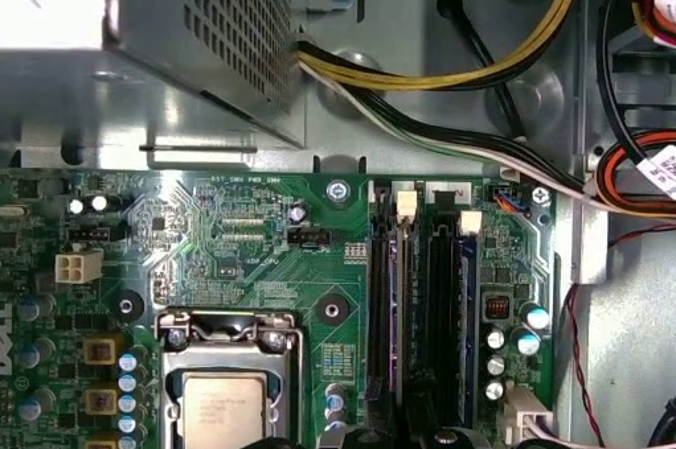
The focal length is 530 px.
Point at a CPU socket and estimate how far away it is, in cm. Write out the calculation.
Location: (232, 366)
Edge pixels: (162, 395), (302, 391)
Apparent span = sqrt((302 - 162)^2 + (395 - 391)^2) = 140 px
Actual span: about 4.9 cm
Depth = focal length * actual span / apparent span = 530 * 4.9 / 140 = 18.6 cm
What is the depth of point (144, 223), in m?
0.19
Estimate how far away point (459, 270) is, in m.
0.18
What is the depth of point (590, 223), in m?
0.19
